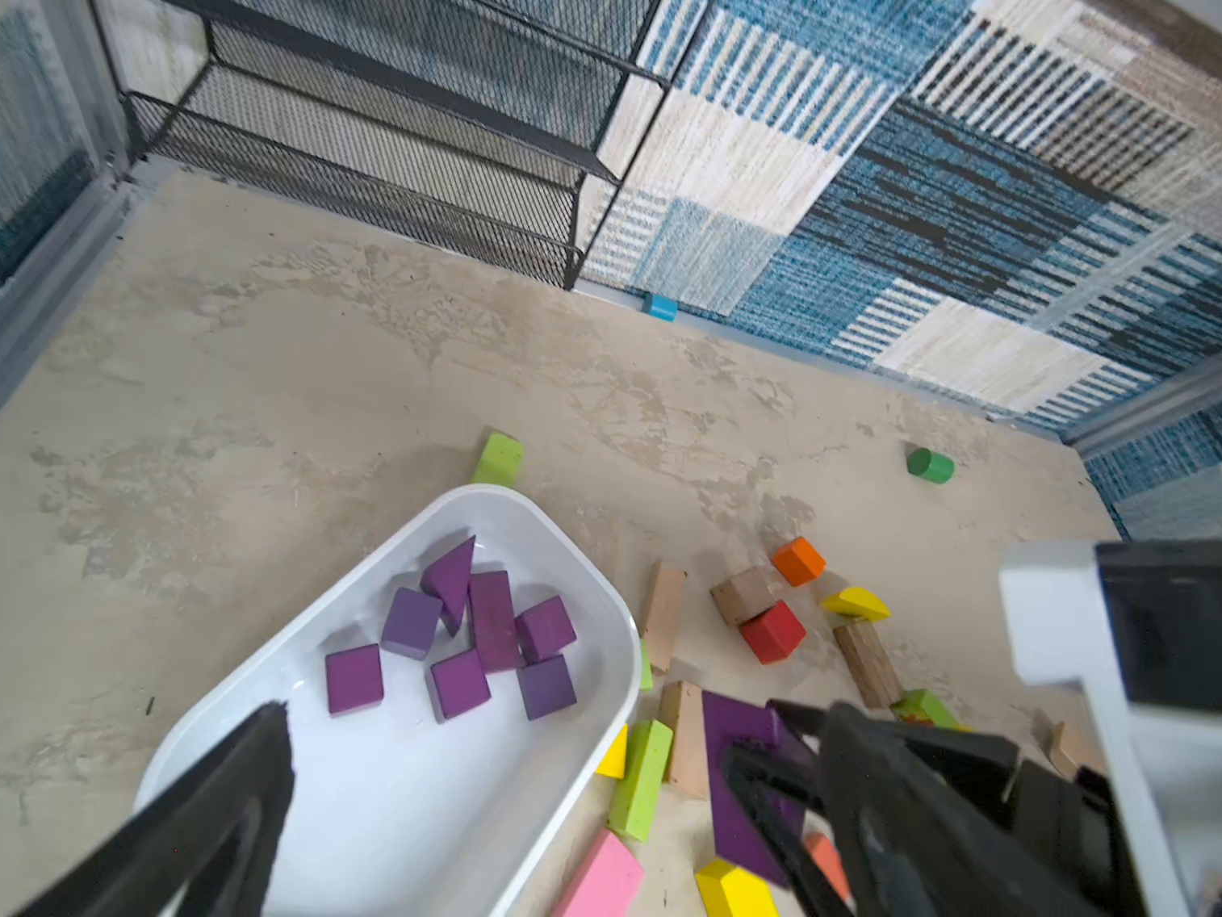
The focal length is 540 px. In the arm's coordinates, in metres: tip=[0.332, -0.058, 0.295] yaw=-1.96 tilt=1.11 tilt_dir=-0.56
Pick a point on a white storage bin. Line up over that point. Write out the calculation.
White storage bin: at (398, 787)
Where the gripper would land: (402, 792)
Error right in the picture: about -0.003 m
Error up in the picture: about 0.002 m
Picture right, in the arm's axes = (cos(yaw), sin(yaw)) = (cos(-1.96), sin(-1.96)) = (-0.379, -0.925)
Picture up, in the arm's axes = (-sin(yaw), cos(yaw)) = (0.925, -0.379)
Move = error right * picture right + error up * picture up = -0.003 * (-0.379, -0.925) + 0.002 * (0.925, -0.379) = (0.003, 0.002) m
New position = tip + move = (0.332, -0.058) + (0.003, 0.002) = (0.335, -0.056) m
Length of the move = sqrt(0.003^2 + 0.002^2) = 0.004 m
Already lined up (within 0.02 m)? 0.004 < 0.02, so yes
